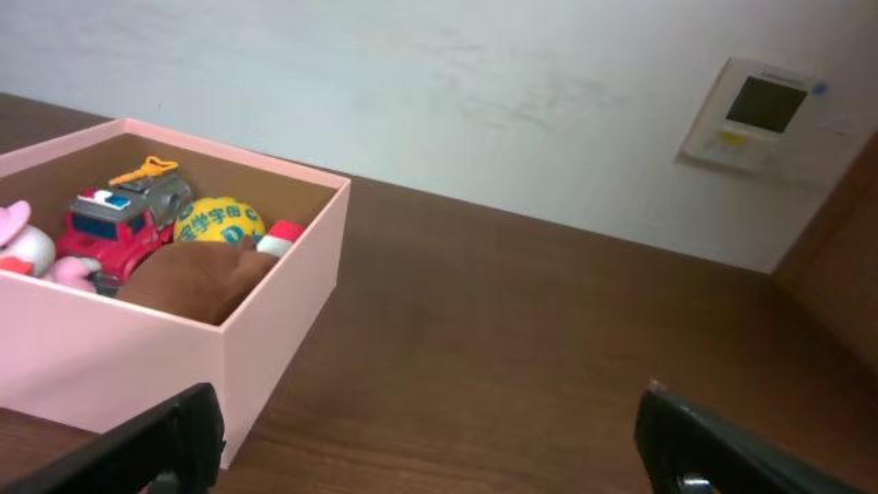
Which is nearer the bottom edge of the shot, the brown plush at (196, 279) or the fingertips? The fingertips
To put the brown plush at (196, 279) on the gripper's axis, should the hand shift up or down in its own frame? Down
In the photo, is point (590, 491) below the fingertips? Yes
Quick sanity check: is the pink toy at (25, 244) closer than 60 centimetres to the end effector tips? Yes
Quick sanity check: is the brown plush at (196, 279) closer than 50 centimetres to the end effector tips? Yes
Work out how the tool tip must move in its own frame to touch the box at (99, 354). Left 15.5 centimetres / down 5.9 centimetres / forward 9.1 centimetres
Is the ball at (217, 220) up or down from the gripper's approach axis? Down
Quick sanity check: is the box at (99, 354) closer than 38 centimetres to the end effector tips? Yes
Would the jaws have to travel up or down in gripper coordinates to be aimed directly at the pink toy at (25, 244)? Down
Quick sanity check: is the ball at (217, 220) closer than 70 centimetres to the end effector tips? Yes
